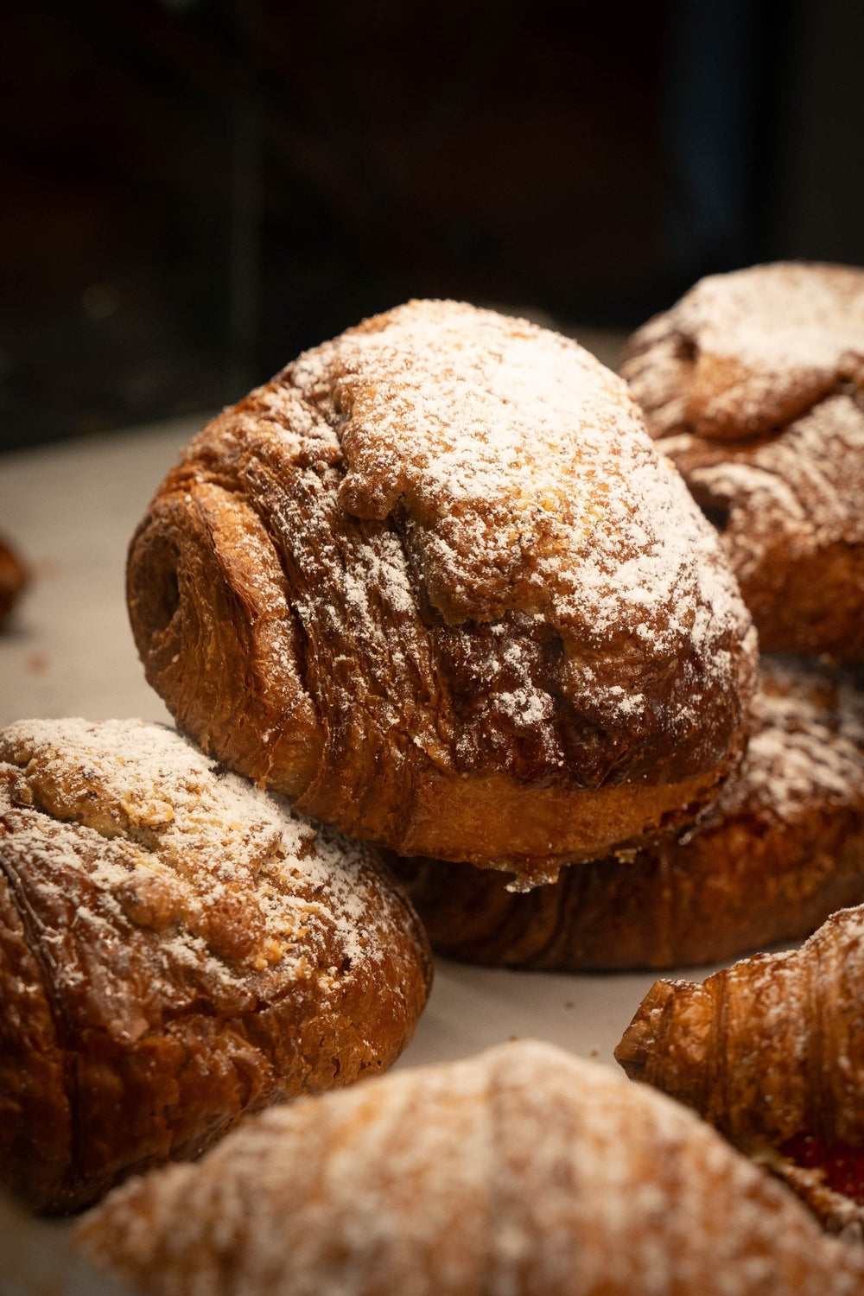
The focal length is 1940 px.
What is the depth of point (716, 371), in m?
0.411
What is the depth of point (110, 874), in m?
0.302
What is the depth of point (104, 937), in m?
0.295
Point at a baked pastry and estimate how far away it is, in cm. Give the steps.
Position in the image: (444, 598)
Endpoints: (175, 468), (740, 743)
Size in pixels = √((740 - 175)² + (743 - 468)²) = 628 px
Physical size ≈ 10.5 cm
Distance from the camera = focal length × physical size / size in pixels = 1940 × 10.5 / 628 = 32.4 cm
